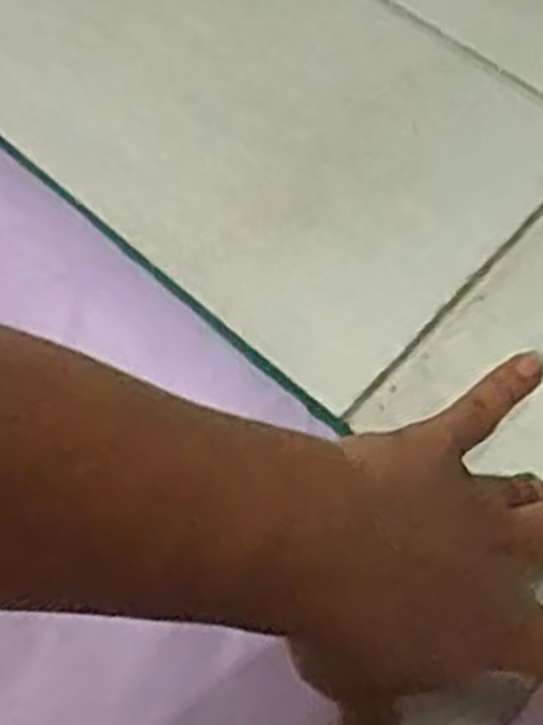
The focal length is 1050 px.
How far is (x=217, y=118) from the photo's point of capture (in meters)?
0.543

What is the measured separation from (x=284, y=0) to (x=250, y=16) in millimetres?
24

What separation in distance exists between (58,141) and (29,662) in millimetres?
267

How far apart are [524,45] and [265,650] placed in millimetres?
359

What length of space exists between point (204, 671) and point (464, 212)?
0.802 feet

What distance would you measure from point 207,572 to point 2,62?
0.393 metres

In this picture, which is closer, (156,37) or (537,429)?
(537,429)

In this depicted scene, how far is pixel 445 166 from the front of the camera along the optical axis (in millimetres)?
524

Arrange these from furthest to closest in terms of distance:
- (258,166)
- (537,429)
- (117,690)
(258,166), (537,429), (117,690)

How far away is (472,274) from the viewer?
49.9cm

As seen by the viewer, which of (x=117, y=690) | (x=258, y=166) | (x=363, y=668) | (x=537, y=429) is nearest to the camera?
(x=363, y=668)

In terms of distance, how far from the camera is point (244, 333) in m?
0.494

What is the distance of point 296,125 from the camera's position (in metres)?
0.538

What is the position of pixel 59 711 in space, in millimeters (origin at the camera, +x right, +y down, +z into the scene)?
(-76, 124, 399)

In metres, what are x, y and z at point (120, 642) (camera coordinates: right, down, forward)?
(-0.056, 0.102, 0.408)

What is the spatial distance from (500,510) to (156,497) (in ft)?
0.512

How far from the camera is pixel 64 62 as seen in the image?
56.7cm

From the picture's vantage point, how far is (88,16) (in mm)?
584

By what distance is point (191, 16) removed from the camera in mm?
582

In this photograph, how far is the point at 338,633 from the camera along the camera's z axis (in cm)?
31.0

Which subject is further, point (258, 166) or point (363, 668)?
point (258, 166)

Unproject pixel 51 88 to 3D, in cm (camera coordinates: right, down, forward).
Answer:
(-12.1, -15.0, 55.9)
